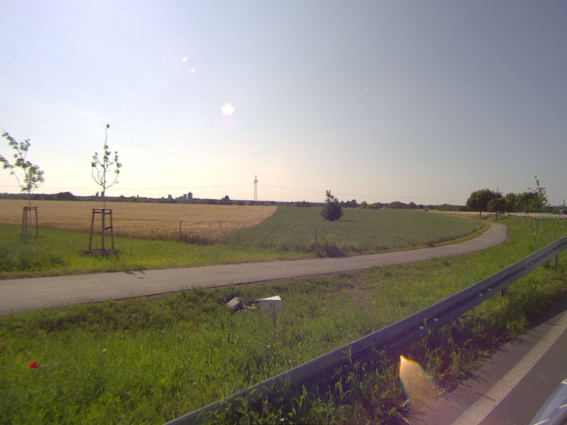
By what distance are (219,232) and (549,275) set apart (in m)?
17.3

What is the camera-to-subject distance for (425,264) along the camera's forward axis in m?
14.5

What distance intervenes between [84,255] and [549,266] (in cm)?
1493

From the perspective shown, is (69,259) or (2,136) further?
(2,136)

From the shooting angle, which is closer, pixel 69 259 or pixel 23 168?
pixel 69 259

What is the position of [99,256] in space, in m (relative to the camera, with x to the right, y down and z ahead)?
(-6.77, 1.56, 13.16)

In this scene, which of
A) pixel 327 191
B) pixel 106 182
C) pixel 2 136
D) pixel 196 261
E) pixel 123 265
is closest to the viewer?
pixel 123 265

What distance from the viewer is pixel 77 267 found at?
34.0 feet

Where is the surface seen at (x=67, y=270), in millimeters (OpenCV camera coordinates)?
(-5937, 1544, 9832)

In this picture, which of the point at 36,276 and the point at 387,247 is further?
the point at 387,247

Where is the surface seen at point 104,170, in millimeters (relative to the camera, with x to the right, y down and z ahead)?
(-7206, -1607, 14303)

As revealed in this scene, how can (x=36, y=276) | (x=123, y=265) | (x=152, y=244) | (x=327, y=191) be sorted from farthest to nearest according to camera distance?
(x=327, y=191), (x=152, y=244), (x=123, y=265), (x=36, y=276)

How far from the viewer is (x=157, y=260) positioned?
12622mm

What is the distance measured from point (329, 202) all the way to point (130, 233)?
5736 cm

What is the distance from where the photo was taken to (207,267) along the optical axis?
454 inches

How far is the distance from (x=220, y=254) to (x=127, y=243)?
5681 mm

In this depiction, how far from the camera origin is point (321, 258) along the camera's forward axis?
1530cm

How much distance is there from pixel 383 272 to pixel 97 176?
38.7 feet

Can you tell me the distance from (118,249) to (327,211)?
61.9 metres

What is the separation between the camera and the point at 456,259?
16747mm

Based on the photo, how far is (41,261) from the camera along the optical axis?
34.0 feet

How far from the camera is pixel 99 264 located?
443 inches

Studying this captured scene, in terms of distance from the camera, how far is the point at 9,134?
2041 centimetres
